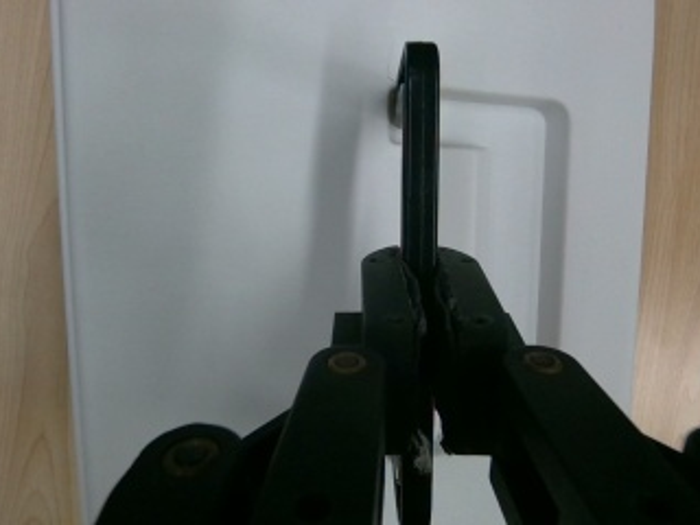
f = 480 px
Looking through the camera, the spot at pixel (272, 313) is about 0.23 metres away.
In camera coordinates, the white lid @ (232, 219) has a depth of 0.22 metres.
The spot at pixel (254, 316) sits 0.23 metres from the camera.
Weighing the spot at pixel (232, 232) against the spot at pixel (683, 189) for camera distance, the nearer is the spot at pixel (232, 232).
